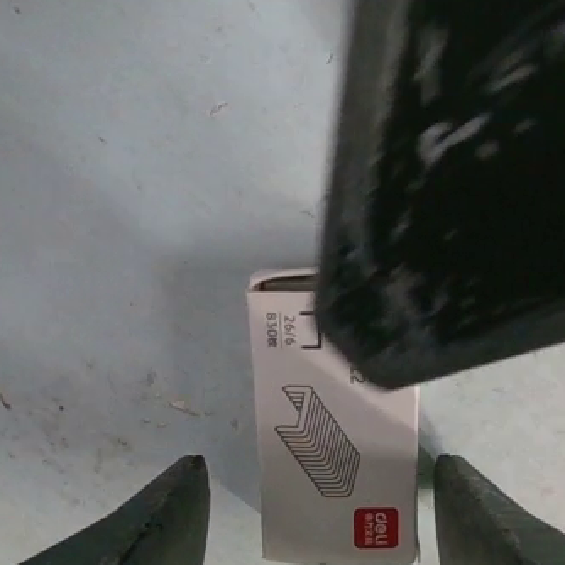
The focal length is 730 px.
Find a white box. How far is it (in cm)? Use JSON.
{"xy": [334, 423], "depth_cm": 13.5}
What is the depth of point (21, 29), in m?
0.134
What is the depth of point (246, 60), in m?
0.133
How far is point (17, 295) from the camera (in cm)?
14.8
